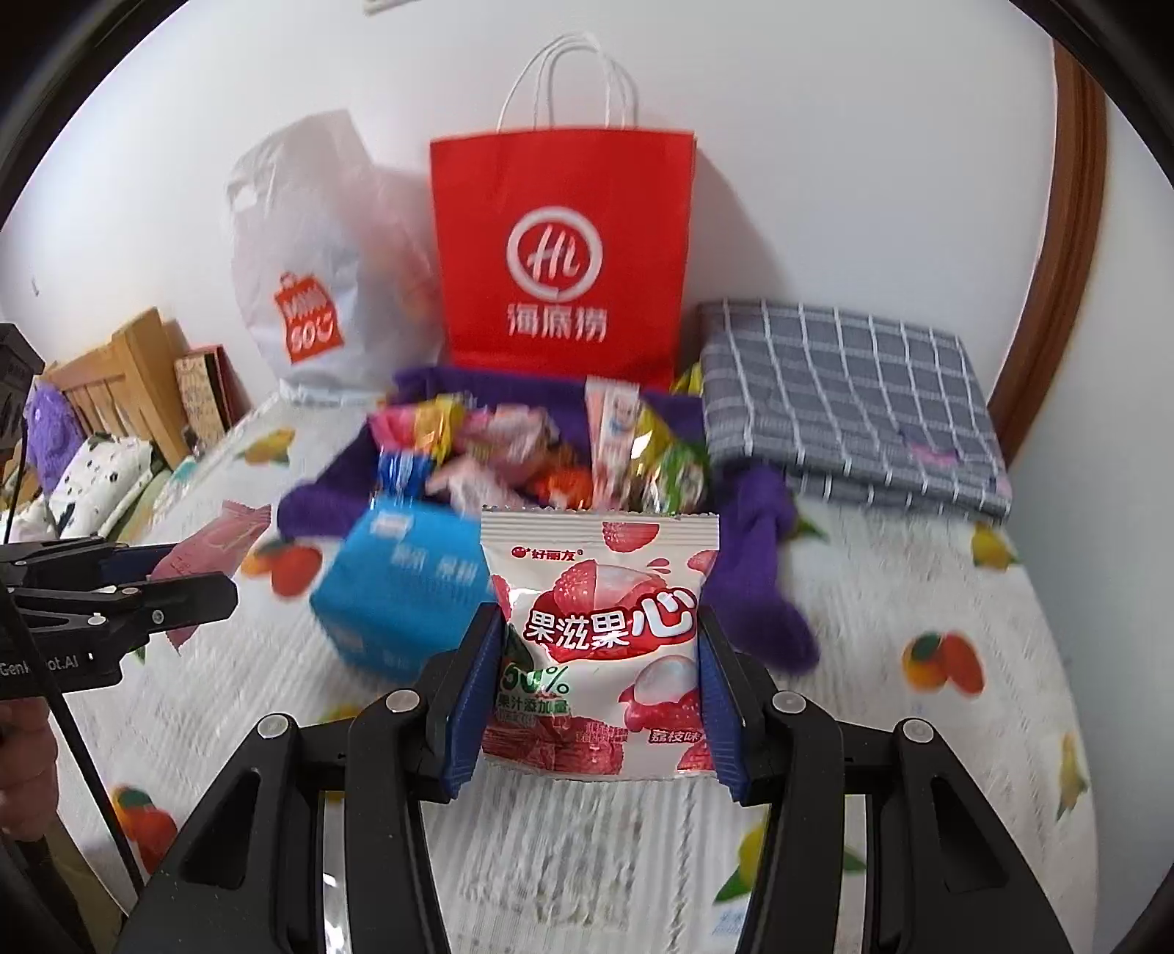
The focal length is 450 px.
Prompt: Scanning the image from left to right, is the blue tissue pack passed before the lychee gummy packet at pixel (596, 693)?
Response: yes

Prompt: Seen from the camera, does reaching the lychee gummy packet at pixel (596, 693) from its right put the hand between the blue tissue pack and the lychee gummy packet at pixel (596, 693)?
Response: no

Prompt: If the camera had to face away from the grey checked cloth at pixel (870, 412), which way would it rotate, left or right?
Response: left

